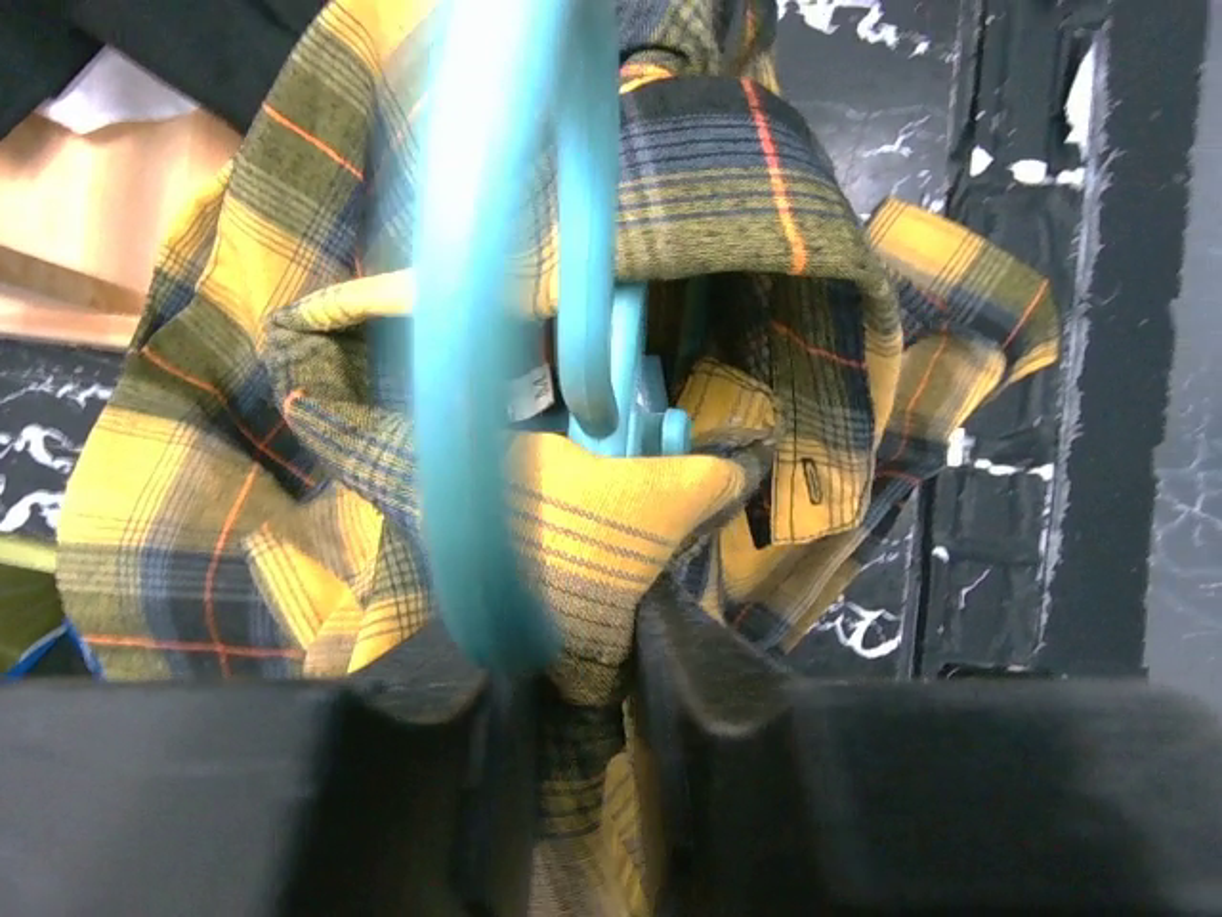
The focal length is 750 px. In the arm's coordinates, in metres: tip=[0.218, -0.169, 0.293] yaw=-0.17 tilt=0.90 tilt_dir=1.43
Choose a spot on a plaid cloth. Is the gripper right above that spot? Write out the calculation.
Plaid cloth: pixel (239, 520)
Going straight down, the gripper lands at: (587, 558)
Gap right in the picture: about -0.131 m
Gap up in the picture: about 0.000 m
Picture right, in the arm's axes = (cos(yaw), sin(yaw)) = (cos(-0.17), sin(-0.17)) = (0.986, -0.169)
Picture up, in the arm's axes = (-sin(yaw), cos(yaw)) = (0.169, 0.986)
Move = gap right * picture right + gap up * picture up = -0.131 * (0.986, -0.169) + 0.000 * (0.169, 0.986) = (-0.129, 0.022) m
Goal = tip + move = (0.218, -0.169) + (-0.129, 0.022) = (0.089, -0.147) m
Distance to move = sqrt((-0.129)^2 + 0.022^2) = 0.131 m
Lined up (within 0.02 m)? 0.131 >= 0.02, so no
